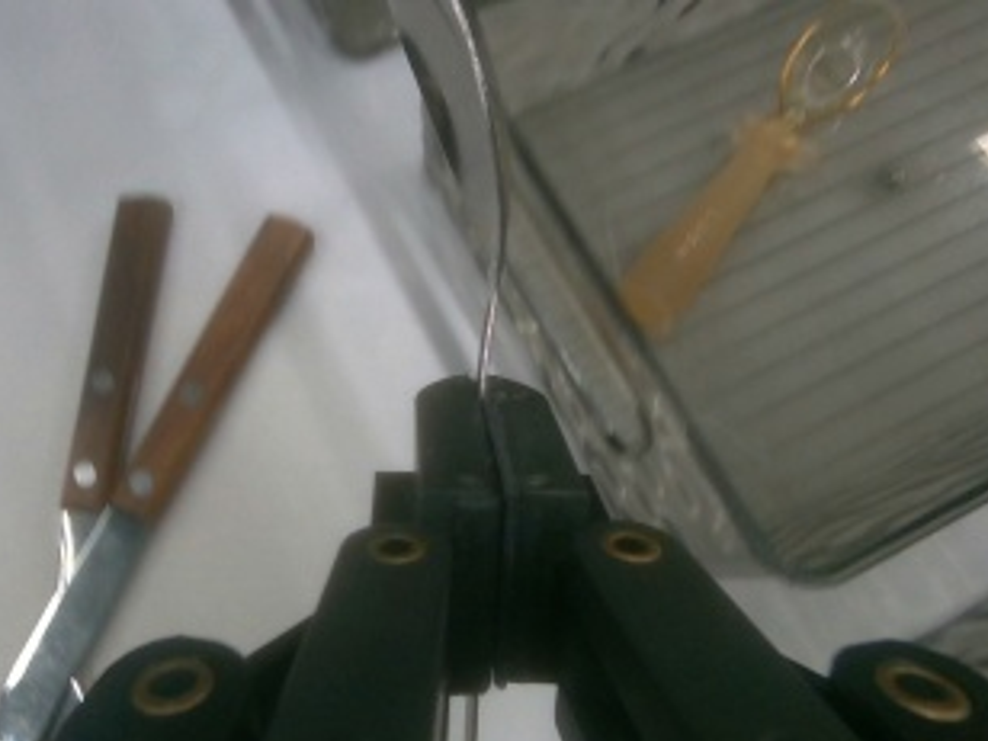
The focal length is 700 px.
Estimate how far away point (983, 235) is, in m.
0.214
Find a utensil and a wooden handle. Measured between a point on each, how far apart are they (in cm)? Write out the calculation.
Utensil: at (842, 56), depth ≈ 23.2 cm
Wooden handle: at (255, 293), depth ≈ 20.5 cm
Offset across the image ≈ 20.7 cm
Depth offset = 23.2 - 20.5 = 2.7 cm
Straight-line distance = sqrt(offset across the image^2 + depth offset^2) = sqrt(20.7^2 + 2.7^2) = 20.9 cm
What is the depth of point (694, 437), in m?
0.193
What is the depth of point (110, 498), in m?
0.191
